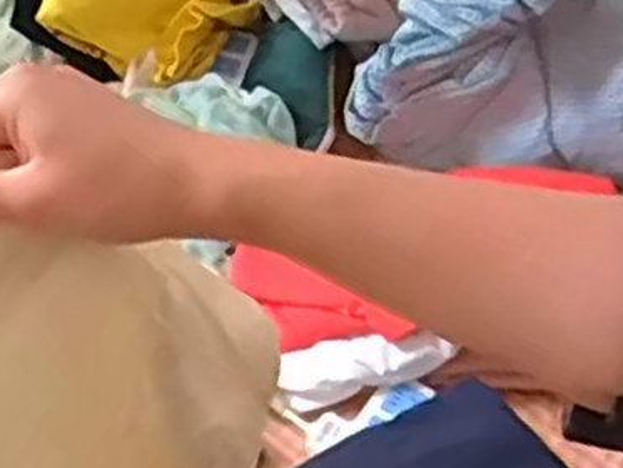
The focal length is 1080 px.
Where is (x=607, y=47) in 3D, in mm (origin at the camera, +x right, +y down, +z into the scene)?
(297, -189, 1118)

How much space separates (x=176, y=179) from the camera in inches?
13.82

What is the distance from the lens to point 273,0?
50.26 inches

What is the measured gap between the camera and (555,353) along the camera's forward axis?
0.341 m

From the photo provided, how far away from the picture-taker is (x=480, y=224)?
0.345 meters

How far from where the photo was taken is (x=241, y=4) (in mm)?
1339

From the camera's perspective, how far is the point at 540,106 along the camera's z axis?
116.1cm

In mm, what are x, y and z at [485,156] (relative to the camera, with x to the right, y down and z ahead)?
(186, -85, 1190)

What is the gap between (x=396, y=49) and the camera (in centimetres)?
114.8

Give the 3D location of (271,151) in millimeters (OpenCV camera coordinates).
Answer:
(-14, -28, 362)

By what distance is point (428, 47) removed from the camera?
3.666ft

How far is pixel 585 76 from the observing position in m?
1.141
